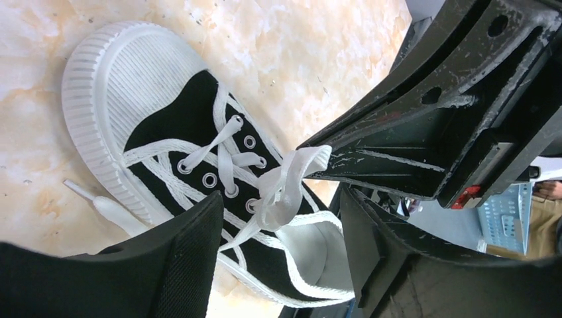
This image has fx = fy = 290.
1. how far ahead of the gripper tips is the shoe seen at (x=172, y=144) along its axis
3 centimeters or so.
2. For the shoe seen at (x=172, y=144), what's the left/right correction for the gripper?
About 6 centimeters to the left, I think.
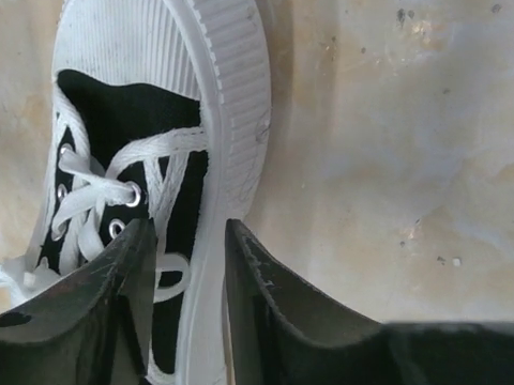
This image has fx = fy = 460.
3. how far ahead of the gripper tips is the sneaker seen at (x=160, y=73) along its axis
4 centimeters or so.
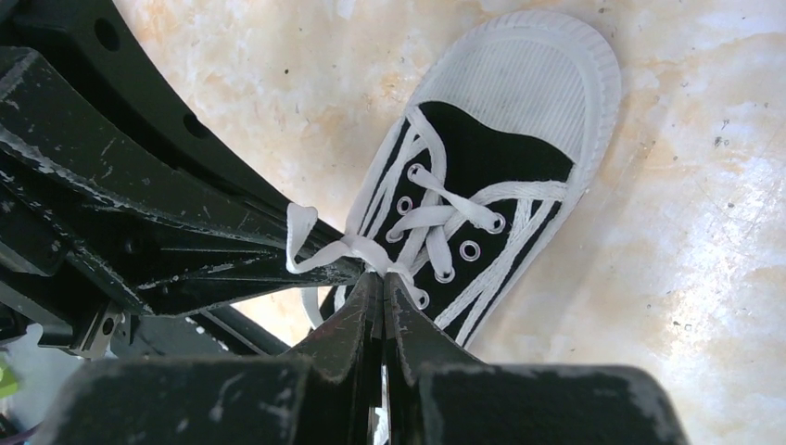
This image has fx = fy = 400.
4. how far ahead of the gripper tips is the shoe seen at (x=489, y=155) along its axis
5 centimeters or so.
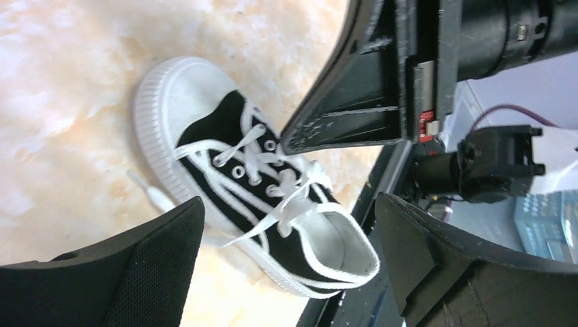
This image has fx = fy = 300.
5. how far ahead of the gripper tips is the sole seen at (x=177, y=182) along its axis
5 centimeters or so.
